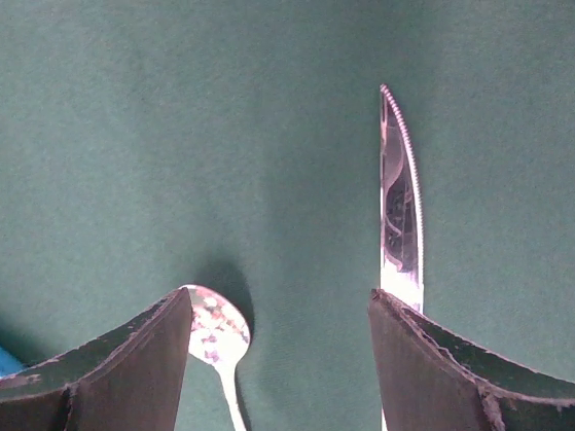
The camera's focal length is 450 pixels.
Query: Ignoring left and right, is the spoon at (220, 331) up or down from the knife at (399, 179) in the picture?
Options: up | down
Result: down
Query: Toward the spoon at (220, 331): must the knife at (399, 179) shift left or right in the frame?
Options: right | left
Result: left
Query: Is advancing the gripper 10cm too little to take its fingertips up to the knife at (399, 179)?
Options: No | Yes
Result: No
